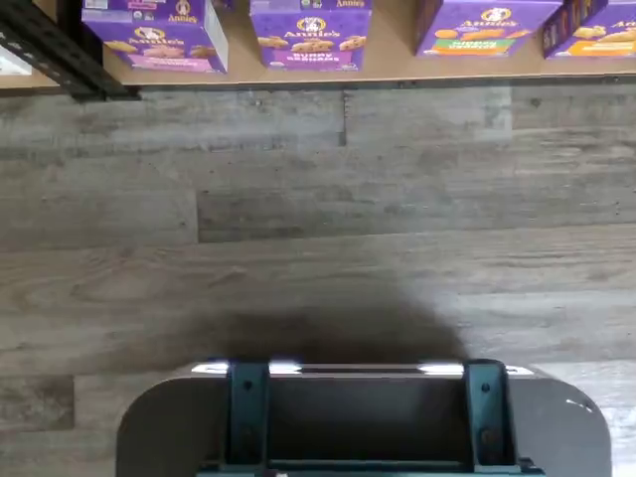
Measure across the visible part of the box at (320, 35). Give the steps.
Actual size ≈ 13.6 cm
Endpoints: (256, 35), (367, 35)
Size in pixels = 367 − 256 = 111 px
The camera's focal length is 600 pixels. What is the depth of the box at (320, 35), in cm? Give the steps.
Depth = focal length × actual size / size in pixels = 600 × 13.6 / 111 = 73.5 cm
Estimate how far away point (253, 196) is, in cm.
94.5
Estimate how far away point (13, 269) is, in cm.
94.1
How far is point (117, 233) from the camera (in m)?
0.944
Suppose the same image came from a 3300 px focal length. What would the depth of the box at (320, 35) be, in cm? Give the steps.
Depth = focal length × actual size / size in pixels = 3300 × 13.6 / 111 = 404.3 cm
